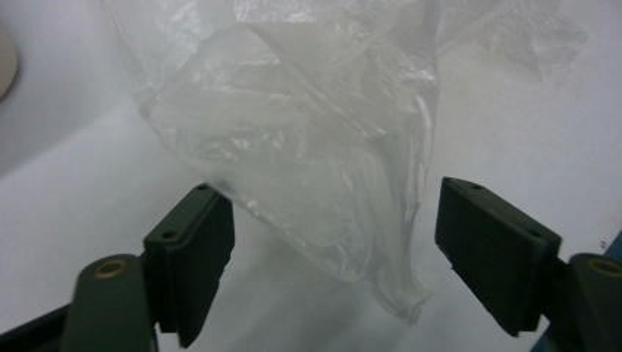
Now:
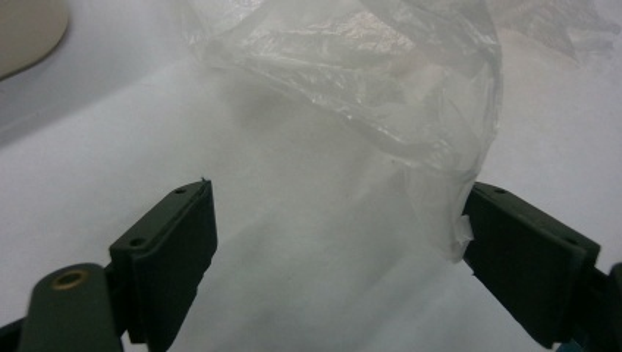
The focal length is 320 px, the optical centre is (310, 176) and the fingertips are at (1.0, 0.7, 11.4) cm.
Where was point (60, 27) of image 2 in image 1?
[9, 73]
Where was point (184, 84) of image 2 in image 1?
[137, 124]
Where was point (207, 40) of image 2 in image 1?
[149, 89]
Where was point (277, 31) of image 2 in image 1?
[229, 63]
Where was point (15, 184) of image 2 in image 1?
out of view
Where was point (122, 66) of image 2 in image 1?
[76, 109]
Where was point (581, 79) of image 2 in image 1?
[544, 93]
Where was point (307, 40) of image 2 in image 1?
[260, 70]
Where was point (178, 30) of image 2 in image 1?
[125, 71]
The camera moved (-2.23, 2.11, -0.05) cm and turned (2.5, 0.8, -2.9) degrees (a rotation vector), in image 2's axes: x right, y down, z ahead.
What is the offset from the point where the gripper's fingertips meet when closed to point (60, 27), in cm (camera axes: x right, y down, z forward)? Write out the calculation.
Match in image 1: (9, 73)
Lens distortion: small
Corrected for the turn = (9, 73) rotated by (-2.5, -0.8, 2.9) degrees = (10, 72)
Parallax in x = 10 - 60 = -50 px
Pixels from centre = 10 - 310 = -300 px
Depth = (focal length * move right - pixels from centre * move ahead) / parallax = (320 * (-2.23) - (-300) * (-0.05)) / (-50) = (-713.6 - 15) / (-50) = -728.6 / (-50) = 14.6 cm
Right of the camera ≈ -11.6 cm
Down from the camera ≈ -6.9 cm
From the fingertips = (right, down, depth) - fingertips = (-11.6, -6.9, 14.6) - (1.0, 0.7, 11.4) = (-12.6, -7.6, 3.2) cm
If I closed now, would that point be between the fingertips? no
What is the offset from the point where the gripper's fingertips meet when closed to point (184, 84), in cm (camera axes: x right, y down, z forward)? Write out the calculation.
Match in image 1: (137, 124)
Lens distortion: small
Corrected for the turn = (137, 124) rotated by (-2.5, -0.8, 2.9) degrees = (135, 129)
Parallax in x = 135 - 184 = -49 px
Pixels from centre = 135 - 310 = -175 px
Depth = (focal length * move right - pixels from centre * move ahead) / parallax = (320 * (-2.23) - (-175) * (-0.05)) / (-49) = (-713.6 - 8.75) / (-49) = -722.35 / (-49) = 14.7 cm
Right of the camera = (x - centre x) * depth / focal length = (184 - 310) * 14.7 / 320 = -5.8 cm
Down from the camera = (y - centre y) * depth / focal length = (84 - 176) * 14.7 / 320 = -4.2 cm
From the fingertips = (right, down, depth) - fingertips = (-5.8, -4.2, 14.7) - (1.0, 0.7, 11.4) = (-6.8, -4.9, 3.3) cm
If I closed now, would that point be between the fingertips? no
